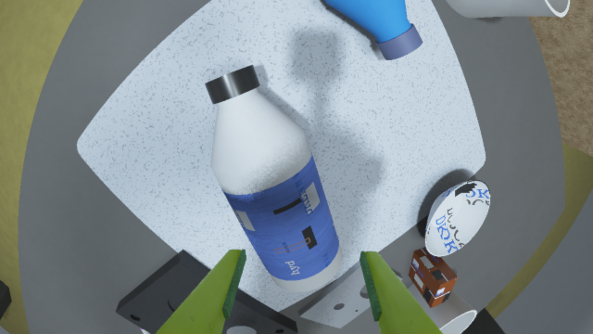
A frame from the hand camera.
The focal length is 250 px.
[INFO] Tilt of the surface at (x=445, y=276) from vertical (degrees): 1
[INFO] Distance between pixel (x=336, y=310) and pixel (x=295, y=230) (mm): 190
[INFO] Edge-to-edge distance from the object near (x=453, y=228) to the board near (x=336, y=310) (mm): 53
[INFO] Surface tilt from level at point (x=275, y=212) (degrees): 3
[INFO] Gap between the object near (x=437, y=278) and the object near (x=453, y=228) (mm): 8
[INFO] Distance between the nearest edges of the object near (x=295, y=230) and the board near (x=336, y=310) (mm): 62
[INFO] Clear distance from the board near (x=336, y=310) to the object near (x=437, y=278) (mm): 13
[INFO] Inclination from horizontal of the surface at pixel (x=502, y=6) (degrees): 90
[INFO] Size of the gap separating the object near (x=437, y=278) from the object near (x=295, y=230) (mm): 121
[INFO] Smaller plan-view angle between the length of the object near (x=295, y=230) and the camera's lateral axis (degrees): 72
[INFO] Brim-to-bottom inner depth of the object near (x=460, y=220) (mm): 25
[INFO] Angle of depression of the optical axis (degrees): 65
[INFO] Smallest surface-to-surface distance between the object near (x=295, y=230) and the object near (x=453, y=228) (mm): 88
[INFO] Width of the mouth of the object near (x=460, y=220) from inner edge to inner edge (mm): 91
